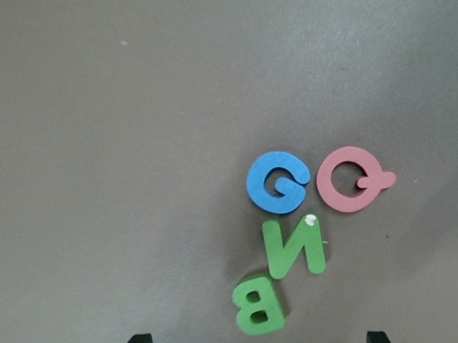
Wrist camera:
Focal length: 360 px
With y measured upward from the image's bottom edge, which of the green letter at <305, 235> or the pink letter at <376, 179> comes first when sorting by y ascending?
the green letter
Which side, right or left, should the arm veer to avoid clipping the green letter at <305, 235>?
left
If each object's y is its pixel distance from the top edge of the image, which is farther from zero, the green letter at <305, 235> or the pink letter at <376, 179>?
the green letter
Suppose the image is mirrored so that its left and right trade places. Is the green letter at <305, 235> then on the right or left side?
left
